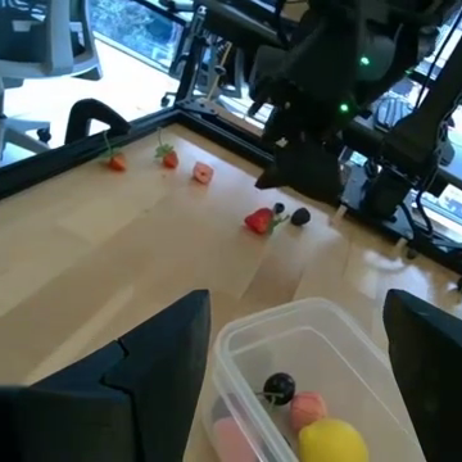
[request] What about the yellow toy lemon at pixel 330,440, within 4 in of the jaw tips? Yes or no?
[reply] no
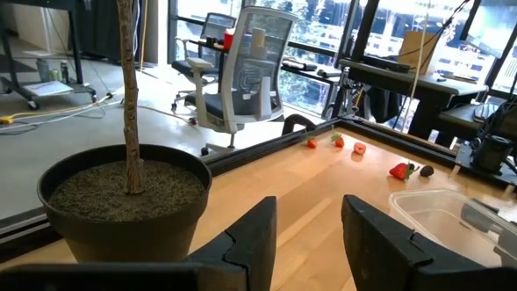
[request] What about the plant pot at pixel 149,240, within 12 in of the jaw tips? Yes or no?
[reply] yes
